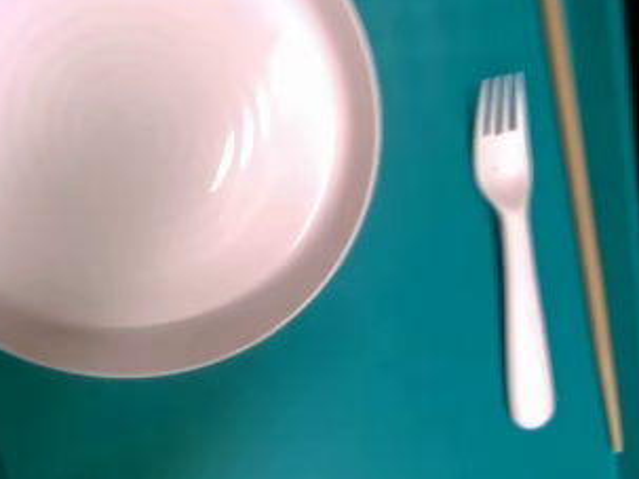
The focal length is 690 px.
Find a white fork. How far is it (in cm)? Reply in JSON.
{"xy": [502, 152], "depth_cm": 29.1}
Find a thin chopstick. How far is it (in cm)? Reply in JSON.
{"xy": [581, 188], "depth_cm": 30.7}
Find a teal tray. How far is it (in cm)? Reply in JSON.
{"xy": [342, 475], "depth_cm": 31.3}
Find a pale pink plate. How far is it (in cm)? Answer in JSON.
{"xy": [108, 121], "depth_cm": 25.8}
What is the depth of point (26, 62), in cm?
24.7
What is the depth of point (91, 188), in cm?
26.1
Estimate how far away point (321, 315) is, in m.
0.295
